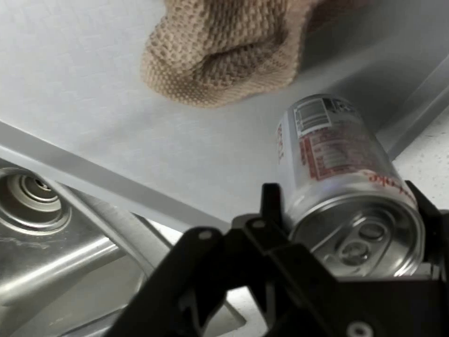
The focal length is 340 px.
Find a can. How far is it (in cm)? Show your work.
Position in the image: (334, 145)
Opposite edges: (289, 230), (391, 162)
Size in pixels = √((391 − 289)² + (230 − 162)²) = 123 px
Real size ≈ 5.3 cm
Depth = focal length × real size ÷ size in pixels = 340 × 5.3 ÷ 123 = 14.7 cm
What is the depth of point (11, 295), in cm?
52.6
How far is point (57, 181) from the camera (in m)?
0.296
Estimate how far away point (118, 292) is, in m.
0.431
